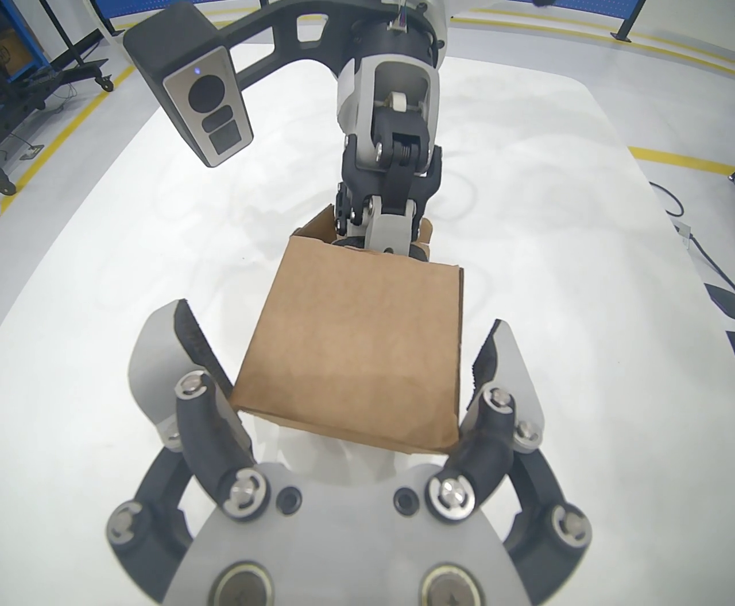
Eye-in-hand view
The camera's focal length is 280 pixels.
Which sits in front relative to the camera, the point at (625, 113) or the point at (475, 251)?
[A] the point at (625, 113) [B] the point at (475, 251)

B

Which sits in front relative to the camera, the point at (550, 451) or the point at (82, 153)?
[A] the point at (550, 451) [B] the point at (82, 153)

A

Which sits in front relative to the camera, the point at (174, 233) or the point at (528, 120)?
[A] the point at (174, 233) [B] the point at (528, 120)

A

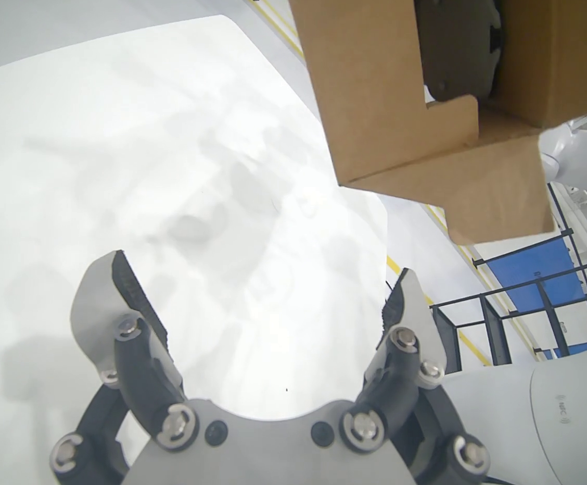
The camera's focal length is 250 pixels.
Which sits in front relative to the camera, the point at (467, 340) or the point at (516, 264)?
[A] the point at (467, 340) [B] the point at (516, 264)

A

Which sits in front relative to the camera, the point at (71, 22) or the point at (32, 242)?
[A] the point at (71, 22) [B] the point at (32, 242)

B

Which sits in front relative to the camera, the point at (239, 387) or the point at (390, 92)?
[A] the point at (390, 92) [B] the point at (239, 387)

A

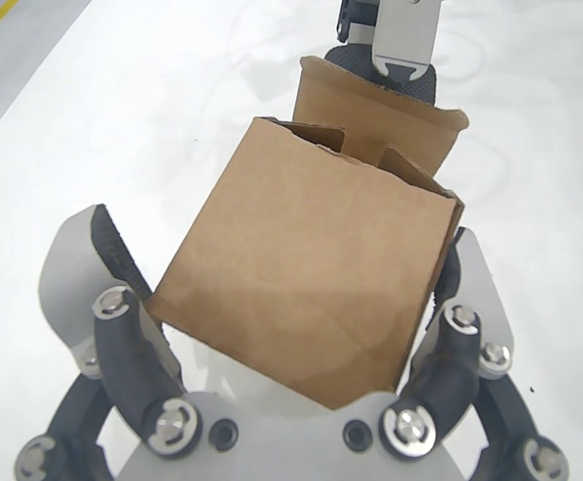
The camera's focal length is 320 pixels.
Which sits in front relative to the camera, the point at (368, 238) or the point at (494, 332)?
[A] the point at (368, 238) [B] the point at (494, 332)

B

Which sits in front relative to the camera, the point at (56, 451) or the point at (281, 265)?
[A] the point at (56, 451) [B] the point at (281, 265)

A

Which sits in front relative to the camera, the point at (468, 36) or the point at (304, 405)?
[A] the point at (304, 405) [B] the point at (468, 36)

A

